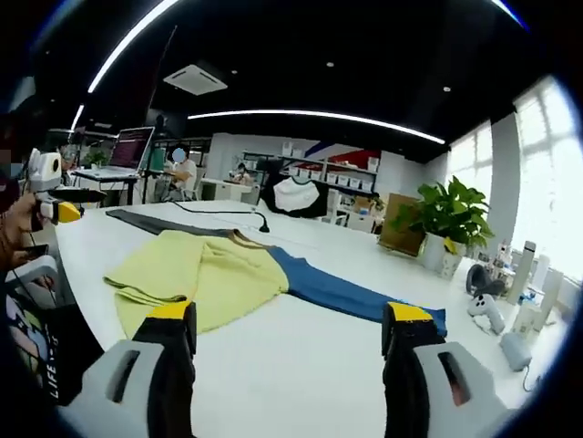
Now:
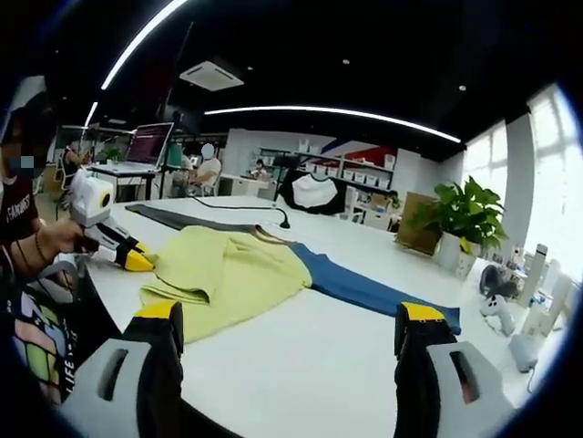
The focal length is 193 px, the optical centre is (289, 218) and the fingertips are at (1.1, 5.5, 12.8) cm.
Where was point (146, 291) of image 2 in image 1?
[120, 297]
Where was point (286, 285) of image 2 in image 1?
[262, 290]
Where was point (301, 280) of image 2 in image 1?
[277, 285]
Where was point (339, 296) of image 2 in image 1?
[317, 301]
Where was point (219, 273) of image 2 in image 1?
[193, 278]
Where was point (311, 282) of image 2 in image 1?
[288, 287]
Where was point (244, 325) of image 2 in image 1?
[220, 331]
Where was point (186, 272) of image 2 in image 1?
[159, 277]
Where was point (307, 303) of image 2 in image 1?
[284, 308]
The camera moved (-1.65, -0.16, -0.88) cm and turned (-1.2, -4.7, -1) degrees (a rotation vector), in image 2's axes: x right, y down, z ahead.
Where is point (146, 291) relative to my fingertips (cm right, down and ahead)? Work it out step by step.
Same point in image 1: (120, 297)
Lens distortion: too large to triangulate
Estimated depth ≈ 18.9 cm
Right of the camera ≈ -18.9 cm
Down from the camera ≈ 9.7 cm
Offset = (right, down, depth) - fingertips = (-18.9, 9.7, 18.9) - (1.1, 5.5, 12.8) = (-20.0, 4.2, 6.1) cm
Between the fingers? no
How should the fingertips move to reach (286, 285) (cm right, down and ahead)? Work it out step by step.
Same point in image 1: (262, 290)
Lens distortion: small
With the camera's turn undone = (262, 290) rotated by (1.2, 4.7, 1) degrees = (277, 285)
Disparity in x = 277 - 286 = -9 px, too small to triangulate
Estimated depth ≈ 30.2 cm
Right of the camera ≈ -0.4 cm
Down from the camera ≈ 10.9 cm
Offset = (right, down, depth) - fingertips = (-0.4, 10.9, 30.2) - (1.1, 5.5, 12.8) = (-1.5, 5.4, 17.4) cm
Between the fingers? no
